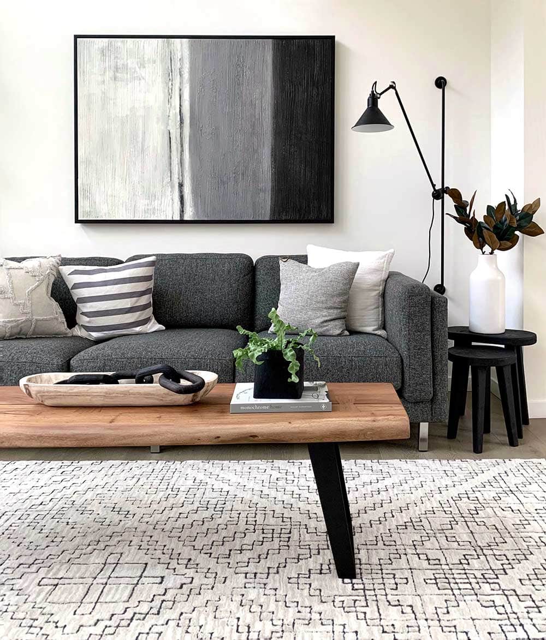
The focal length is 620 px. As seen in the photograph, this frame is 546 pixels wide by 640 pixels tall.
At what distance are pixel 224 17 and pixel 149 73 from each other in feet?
1.75

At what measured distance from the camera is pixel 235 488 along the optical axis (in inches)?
88.7

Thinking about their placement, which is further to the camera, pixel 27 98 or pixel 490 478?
pixel 27 98

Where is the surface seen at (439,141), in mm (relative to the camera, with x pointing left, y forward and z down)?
(-968, 3625, -1036)

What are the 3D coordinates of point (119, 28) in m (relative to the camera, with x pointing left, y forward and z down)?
(0.88, 3.56, -1.67)

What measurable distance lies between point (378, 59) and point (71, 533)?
300 cm

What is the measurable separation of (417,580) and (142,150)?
9.18ft

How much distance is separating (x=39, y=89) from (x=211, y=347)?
1999 millimetres

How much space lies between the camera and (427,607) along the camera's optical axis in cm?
146

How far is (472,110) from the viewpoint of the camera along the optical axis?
3613 mm

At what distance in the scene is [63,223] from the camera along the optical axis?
3.65 meters

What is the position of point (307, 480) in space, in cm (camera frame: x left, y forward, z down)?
(-13, 231, 59)

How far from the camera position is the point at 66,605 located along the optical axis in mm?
1468

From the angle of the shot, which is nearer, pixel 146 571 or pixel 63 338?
pixel 146 571

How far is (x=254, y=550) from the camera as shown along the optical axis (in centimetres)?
176

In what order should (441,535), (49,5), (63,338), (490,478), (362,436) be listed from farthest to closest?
1. (49,5)
2. (63,338)
3. (490,478)
4. (441,535)
5. (362,436)

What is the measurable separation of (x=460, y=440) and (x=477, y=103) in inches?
78.0

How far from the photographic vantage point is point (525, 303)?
3186 mm

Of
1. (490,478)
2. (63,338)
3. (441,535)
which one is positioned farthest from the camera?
(63,338)

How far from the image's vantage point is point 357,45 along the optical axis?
3580mm

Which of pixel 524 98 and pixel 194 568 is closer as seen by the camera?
pixel 194 568

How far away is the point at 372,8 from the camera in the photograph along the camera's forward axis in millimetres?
3570

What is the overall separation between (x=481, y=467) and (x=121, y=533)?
1.41 m
